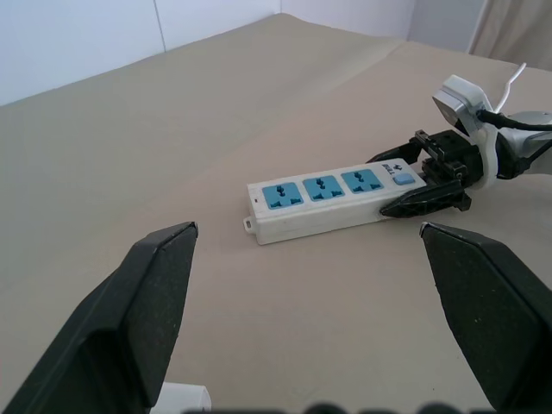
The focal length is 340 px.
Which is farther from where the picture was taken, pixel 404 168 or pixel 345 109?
pixel 345 109

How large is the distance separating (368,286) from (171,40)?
667 millimetres

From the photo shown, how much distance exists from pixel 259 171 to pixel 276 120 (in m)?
0.126

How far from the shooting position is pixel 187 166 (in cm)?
42.0

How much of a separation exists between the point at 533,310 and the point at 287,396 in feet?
0.666

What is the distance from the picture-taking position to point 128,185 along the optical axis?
39.5 cm

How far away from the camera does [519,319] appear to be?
63 mm

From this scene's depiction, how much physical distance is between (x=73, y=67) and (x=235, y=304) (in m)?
0.550

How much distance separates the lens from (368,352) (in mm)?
248

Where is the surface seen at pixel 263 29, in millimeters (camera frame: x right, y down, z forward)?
(-31, -439, 834)

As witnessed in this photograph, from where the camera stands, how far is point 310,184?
0.334 metres

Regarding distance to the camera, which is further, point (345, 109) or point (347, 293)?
point (345, 109)

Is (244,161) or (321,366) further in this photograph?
(244,161)

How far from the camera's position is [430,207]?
1.049 feet

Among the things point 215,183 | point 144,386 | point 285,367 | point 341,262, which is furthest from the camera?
point 215,183

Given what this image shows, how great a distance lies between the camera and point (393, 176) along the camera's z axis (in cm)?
33.8

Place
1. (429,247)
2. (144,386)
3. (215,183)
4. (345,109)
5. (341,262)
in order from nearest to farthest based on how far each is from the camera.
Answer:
(144,386) → (429,247) → (341,262) → (215,183) → (345,109)

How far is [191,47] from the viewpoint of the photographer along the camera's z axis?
75.8cm

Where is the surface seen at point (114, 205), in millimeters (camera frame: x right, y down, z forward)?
(-176, -2, 370)

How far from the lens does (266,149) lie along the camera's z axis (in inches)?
17.43

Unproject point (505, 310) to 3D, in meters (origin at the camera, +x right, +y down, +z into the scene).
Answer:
(0.045, 0.020, 0.067)

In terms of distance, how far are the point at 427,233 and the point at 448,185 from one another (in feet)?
0.791

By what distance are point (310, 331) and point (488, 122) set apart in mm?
235
